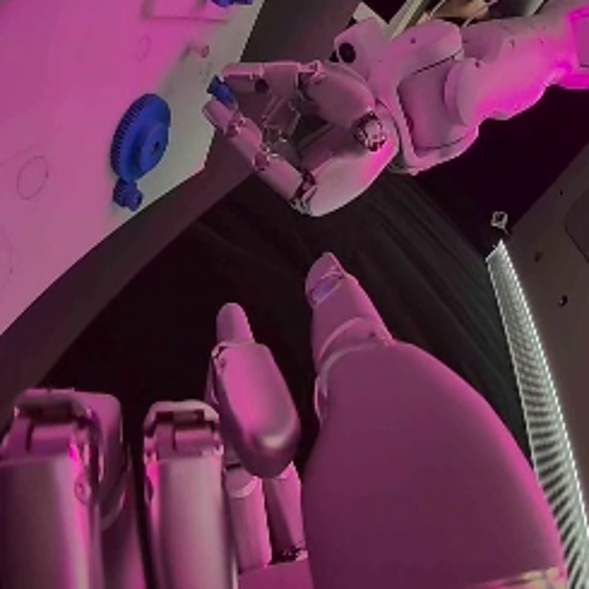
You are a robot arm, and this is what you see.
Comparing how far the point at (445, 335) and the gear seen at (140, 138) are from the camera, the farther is the point at (445, 335).
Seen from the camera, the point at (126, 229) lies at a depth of 12.5 in.
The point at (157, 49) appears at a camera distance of 8.4 in.
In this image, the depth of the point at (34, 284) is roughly 8.2 in.
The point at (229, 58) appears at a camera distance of 12.5 in.
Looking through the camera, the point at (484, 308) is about 81.8 in away.
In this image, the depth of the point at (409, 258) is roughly 63.3 in.
